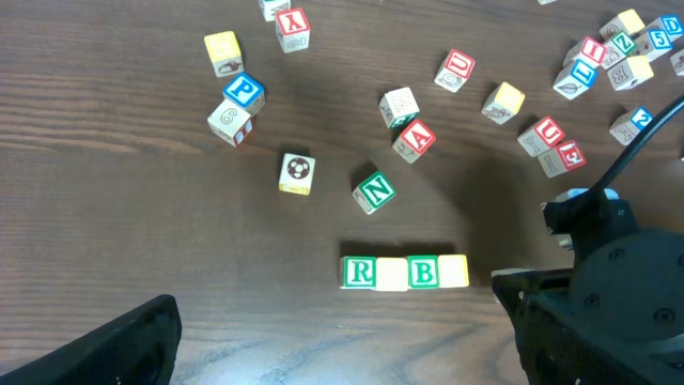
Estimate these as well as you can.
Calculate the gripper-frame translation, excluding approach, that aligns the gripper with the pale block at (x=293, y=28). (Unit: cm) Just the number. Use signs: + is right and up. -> -5.4, 6.7
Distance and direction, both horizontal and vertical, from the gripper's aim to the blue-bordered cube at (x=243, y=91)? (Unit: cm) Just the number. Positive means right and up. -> -9.9, 1.2
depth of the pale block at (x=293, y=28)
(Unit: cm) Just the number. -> 36.6
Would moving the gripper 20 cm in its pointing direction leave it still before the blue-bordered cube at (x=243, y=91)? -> yes
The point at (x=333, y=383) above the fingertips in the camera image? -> no
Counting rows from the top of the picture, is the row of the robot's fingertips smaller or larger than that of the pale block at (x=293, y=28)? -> larger
